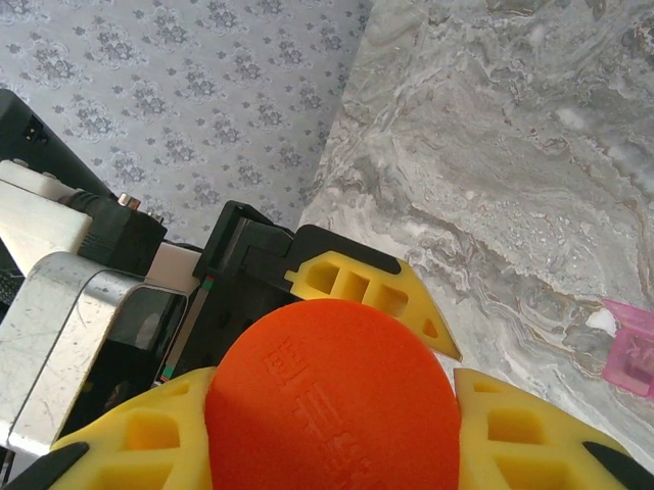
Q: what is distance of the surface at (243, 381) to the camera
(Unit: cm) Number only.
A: 7.9
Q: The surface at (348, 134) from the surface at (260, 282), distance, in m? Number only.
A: 0.554
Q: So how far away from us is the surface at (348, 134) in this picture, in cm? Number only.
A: 66.6
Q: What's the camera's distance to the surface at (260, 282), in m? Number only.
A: 0.153
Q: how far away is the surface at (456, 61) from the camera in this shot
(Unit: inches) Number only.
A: 19.3
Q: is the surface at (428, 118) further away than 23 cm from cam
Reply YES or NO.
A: YES
